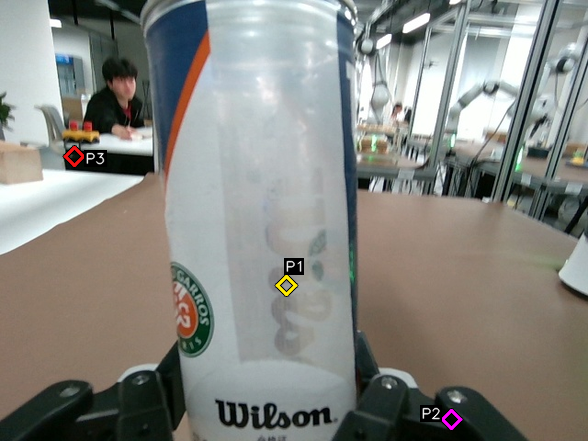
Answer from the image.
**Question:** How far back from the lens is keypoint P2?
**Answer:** 9.8 cm

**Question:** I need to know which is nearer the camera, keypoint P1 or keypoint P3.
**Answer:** keypoint P1

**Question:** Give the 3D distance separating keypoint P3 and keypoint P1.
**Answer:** 194.4 cm

